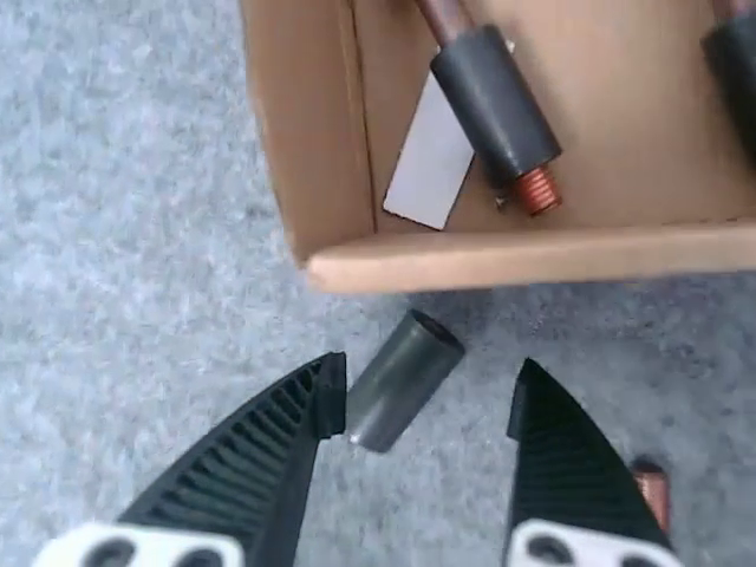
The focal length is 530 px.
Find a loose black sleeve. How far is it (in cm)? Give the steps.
Location: (403, 365)
Edges: (370, 363), (425, 404)
Apparent size = sqrt((425 - 370)^2 + (404 - 363)^2) = 69 px
Physical size: about 1.7 cm
Depth = focal length * physical size / apparent size = 530 * 1.7 / 69 = 13.1 cm
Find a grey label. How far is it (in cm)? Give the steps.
Location: (430, 160)
Edges: (405, 141), (470, 164)
Apparent size = sqrt((470 - 405)^2 + (164 - 141)^2) = 69 px
Physical size: about 1.8 cm
Depth = focal length * physical size / apparent size = 530 * 1.8 / 69 = 13.8 cm
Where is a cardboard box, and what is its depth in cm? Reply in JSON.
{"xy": [532, 256], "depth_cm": 7.5}
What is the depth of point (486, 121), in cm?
12.4
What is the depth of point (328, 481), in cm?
15.3
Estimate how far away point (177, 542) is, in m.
0.07
